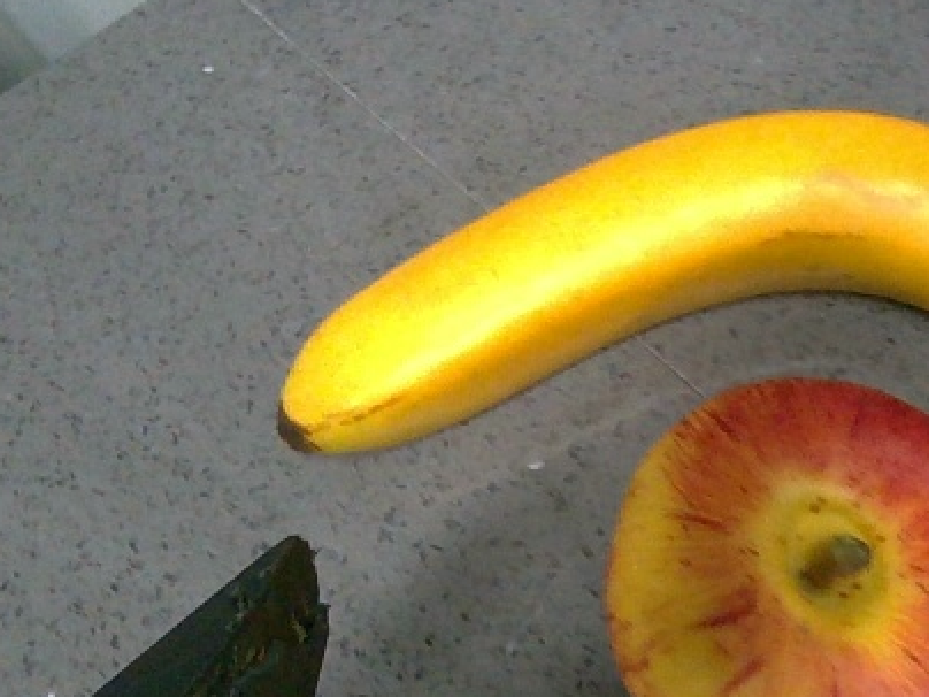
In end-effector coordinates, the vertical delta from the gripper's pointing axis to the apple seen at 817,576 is 3 cm down.
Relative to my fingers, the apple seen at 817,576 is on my right.
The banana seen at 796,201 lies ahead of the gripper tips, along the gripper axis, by 11 cm.
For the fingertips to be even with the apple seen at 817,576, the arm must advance 2 cm.
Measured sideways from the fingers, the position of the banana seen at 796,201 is 3 cm right.
